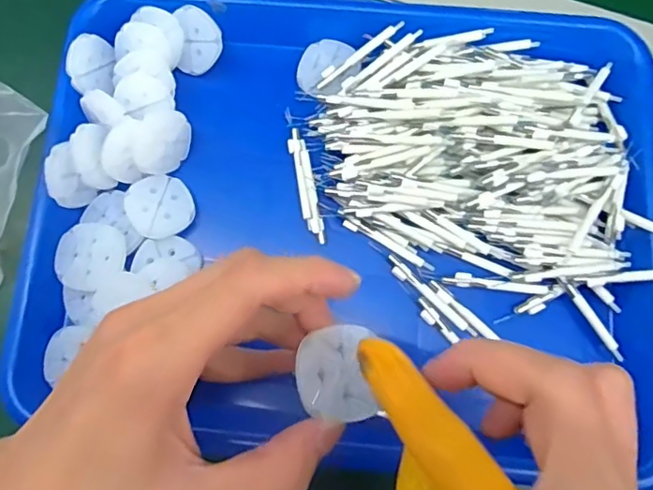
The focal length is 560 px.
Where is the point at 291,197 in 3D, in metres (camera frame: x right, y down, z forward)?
(-0.020, -0.027, 0.315)

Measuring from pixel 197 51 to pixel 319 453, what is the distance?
0.22m

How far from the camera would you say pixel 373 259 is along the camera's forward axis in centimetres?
31.1

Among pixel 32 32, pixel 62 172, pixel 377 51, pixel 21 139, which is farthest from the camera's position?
pixel 32 32

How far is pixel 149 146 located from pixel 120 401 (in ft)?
0.51

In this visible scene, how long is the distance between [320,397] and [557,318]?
0.16 m

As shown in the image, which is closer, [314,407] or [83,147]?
[314,407]

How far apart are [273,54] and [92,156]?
0.12 metres

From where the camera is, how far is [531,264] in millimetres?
306

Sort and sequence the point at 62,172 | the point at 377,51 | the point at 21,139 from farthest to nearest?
the point at 377,51 → the point at 62,172 → the point at 21,139

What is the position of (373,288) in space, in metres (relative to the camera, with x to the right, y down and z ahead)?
(0.025, 0.023, 0.311)

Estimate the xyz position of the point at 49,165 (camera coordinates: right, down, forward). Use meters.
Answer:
(-0.144, -0.041, 0.280)

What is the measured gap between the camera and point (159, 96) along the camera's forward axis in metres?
0.30

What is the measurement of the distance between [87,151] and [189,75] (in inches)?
3.03

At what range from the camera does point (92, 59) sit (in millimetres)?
299

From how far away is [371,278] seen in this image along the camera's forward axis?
0.31 m

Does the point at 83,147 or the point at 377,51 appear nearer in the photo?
the point at 83,147

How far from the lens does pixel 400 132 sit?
12.11 inches

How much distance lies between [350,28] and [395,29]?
0.03 m

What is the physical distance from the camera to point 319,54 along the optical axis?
0.32 m

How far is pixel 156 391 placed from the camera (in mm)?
178

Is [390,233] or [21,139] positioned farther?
[390,233]

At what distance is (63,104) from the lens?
0.29m
